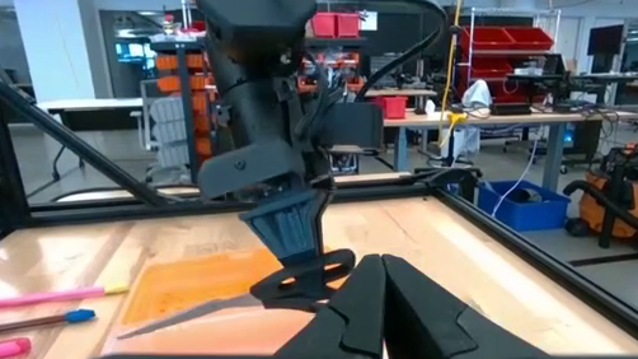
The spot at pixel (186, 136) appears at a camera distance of 2.6 m.
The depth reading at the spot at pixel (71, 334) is 0.4 m.
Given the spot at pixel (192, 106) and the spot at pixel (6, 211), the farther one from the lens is the spot at pixel (192, 106).
